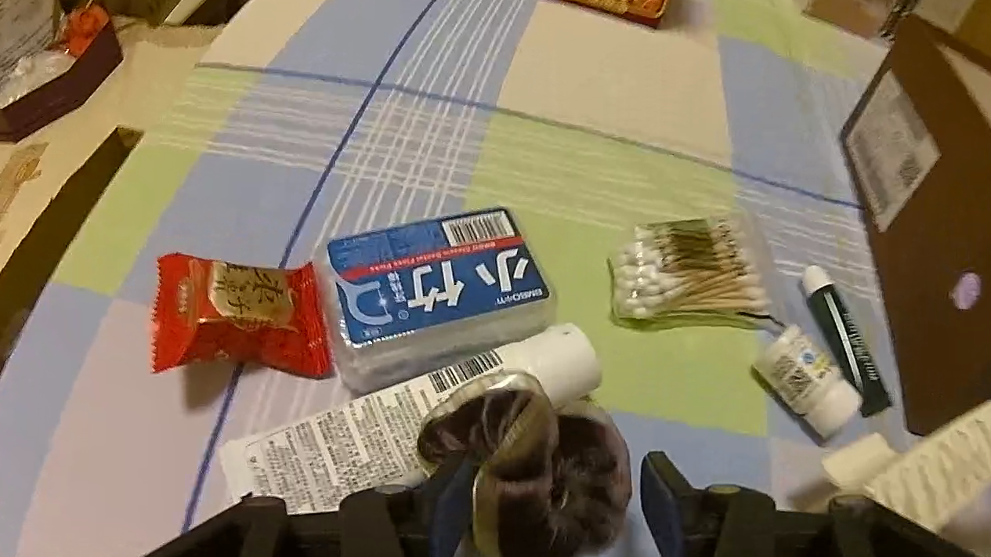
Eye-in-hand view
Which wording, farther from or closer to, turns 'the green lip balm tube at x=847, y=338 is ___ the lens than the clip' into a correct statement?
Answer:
farther from
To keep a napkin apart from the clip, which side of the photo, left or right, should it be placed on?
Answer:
left
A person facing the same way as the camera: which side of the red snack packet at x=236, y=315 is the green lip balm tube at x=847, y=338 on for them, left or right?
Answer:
right
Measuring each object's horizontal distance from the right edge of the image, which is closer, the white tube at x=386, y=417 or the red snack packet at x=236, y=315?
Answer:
the white tube
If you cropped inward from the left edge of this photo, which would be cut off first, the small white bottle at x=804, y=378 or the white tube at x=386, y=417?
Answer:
the white tube
